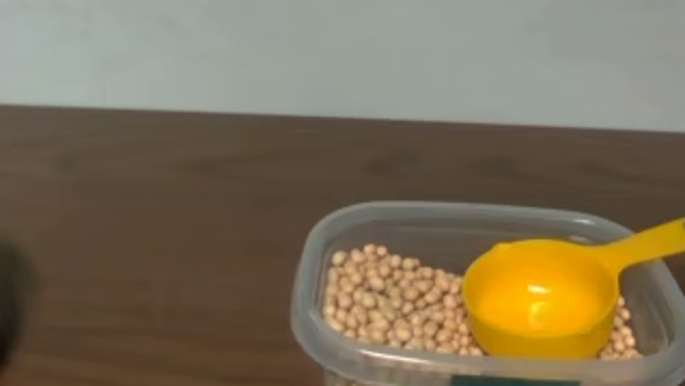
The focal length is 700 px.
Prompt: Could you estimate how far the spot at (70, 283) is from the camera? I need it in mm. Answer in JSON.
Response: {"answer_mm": 411}

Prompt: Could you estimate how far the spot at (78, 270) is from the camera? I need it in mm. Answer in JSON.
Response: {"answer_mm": 422}

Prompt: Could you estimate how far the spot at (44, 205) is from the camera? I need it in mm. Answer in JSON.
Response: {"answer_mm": 490}

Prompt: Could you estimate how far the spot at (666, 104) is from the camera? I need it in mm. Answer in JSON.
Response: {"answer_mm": 608}

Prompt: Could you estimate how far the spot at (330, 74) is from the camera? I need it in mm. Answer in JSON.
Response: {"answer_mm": 613}

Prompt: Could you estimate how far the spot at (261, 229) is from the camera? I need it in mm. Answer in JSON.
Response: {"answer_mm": 465}

